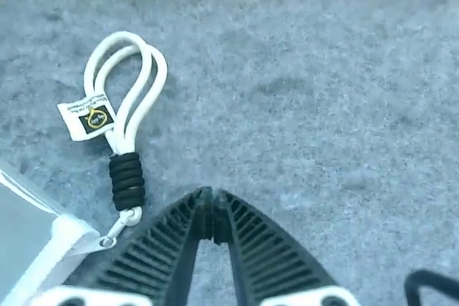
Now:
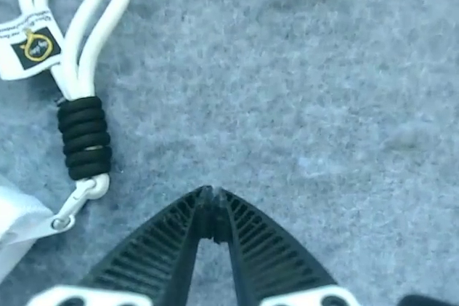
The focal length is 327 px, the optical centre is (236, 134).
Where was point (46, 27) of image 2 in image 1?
[104, 105]
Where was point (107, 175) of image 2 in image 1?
[141, 208]
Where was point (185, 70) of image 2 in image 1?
[198, 134]
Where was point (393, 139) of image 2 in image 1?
[347, 182]
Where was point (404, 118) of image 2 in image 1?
[355, 167]
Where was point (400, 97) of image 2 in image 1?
[351, 152]
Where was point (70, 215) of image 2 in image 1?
[113, 237]
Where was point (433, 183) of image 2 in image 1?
[379, 214]
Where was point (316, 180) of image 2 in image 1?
[293, 212]
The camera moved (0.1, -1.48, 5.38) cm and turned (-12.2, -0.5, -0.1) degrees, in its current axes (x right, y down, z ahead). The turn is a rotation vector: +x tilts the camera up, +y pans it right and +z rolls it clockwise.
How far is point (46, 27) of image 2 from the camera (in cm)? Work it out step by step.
Same point in image 1: (104, 105)
Lens distortion: small
Corrected for the turn = (104, 105) rotated by (12.2, 0.5, 0.1) degrees = (102, 32)
Disparity in x = 102 - 46 = 56 px
Pixels from centre = 102 - 236 = -134 px
Depth = (focal length × move right - pixels from centre × move ahead) / disparity = (327 × 0.1 - (-134) × 5.38) / 56 = (32.7 - (-720.92)) / 56 = 753.62 / 56 = 13.5 cm
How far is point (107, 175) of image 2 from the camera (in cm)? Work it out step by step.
Same point in image 1: (141, 208)
Lens distortion: small
Corrected for the turn = (141, 208) rotated by (12.2, 0.5, 0.1) degrees = (146, 137)
Disparity in x = 146 - 107 = 39 px
Pixels from centre = 146 - 236 = -90 px
Depth = (focal length × move right - pixels from centre × move ahead) / disparity = (327 × 0.1 - (-90) × 5.38) / 39 = (32.7 - (-484.2)) / 39 = 516.9 / 39 = 13.3 cm
